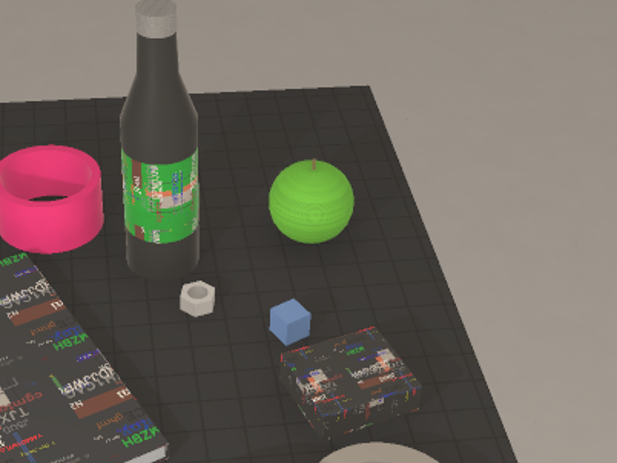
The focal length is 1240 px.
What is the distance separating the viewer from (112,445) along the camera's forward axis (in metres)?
0.849

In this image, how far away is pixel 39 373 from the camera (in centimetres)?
90.1

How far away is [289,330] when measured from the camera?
95.5cm

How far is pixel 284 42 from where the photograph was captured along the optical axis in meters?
2.801
